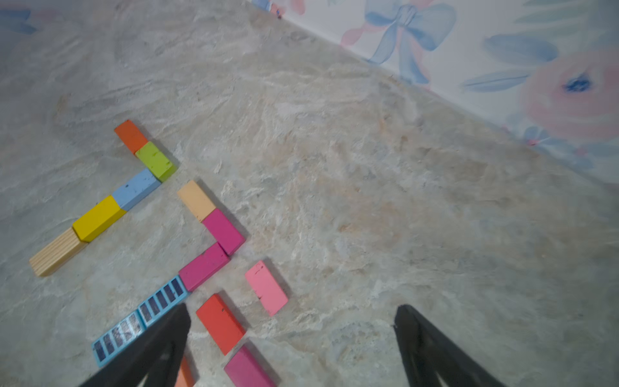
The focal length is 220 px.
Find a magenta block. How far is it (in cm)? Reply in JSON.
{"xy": [226, 234], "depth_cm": 30.6}
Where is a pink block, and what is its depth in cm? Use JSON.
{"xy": [261, 280], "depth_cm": 28.8}
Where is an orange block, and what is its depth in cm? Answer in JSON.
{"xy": [224, 328], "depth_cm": 26.8}
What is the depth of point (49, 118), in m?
0.38
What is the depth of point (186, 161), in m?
0.36
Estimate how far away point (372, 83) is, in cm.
42.4
